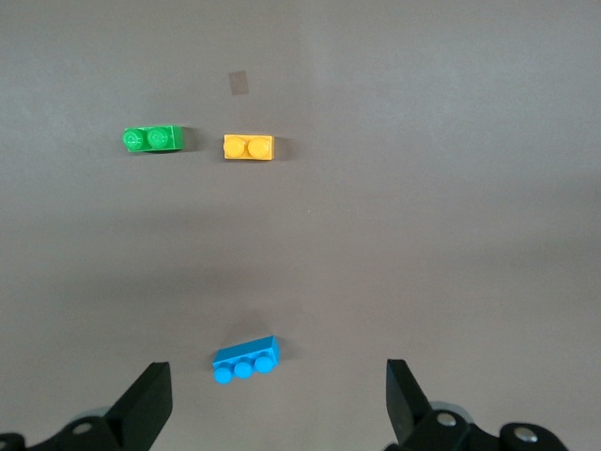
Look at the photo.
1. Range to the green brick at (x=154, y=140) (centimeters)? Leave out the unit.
45.6
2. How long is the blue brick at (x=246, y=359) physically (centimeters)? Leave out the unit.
10.2
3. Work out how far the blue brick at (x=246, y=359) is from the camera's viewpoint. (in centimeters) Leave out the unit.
54.8
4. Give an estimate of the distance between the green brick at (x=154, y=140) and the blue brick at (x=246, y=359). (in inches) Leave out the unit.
13.3
